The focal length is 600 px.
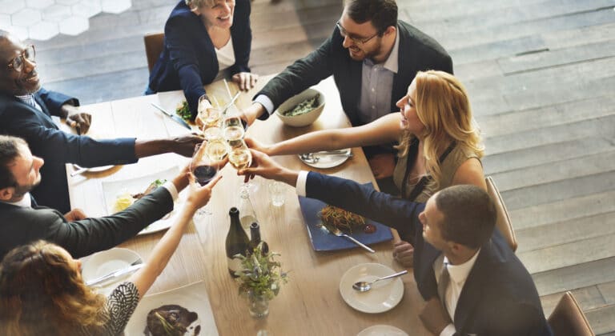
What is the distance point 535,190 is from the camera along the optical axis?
3.58m

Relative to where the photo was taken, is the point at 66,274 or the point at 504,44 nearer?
the point at 66,274

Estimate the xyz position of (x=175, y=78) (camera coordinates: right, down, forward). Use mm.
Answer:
(-663, -453, 2994)

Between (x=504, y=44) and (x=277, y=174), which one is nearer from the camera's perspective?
(x=277, y=174)

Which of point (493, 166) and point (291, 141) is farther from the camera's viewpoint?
point (493, 166)

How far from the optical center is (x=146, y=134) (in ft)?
8.71

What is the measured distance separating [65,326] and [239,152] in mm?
920

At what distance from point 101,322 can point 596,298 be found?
2.48 m

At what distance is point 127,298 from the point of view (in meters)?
1.85

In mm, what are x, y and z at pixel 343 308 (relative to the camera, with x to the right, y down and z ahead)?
(123, 474, 2008)

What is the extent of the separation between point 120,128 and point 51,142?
1.07ft

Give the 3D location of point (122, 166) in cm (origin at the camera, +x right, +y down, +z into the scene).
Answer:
(-78, -1, 252)

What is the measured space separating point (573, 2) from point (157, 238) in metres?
4.14

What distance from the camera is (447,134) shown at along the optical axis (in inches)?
87.0

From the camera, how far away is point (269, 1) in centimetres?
495

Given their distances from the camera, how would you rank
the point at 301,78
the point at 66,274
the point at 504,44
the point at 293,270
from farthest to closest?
1. the point at 504,44
2. the point at 301,78
3. the point at 293,270
4. the point at 66,274

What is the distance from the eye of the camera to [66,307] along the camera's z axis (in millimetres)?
1654

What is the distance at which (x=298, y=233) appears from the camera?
7.36 ft

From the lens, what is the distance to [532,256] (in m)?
3.25

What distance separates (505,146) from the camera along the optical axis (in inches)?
150

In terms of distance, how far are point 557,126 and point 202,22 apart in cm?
242

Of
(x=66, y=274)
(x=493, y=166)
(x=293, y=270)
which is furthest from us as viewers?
(x=493, y=166)

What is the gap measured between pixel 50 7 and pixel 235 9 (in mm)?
2485
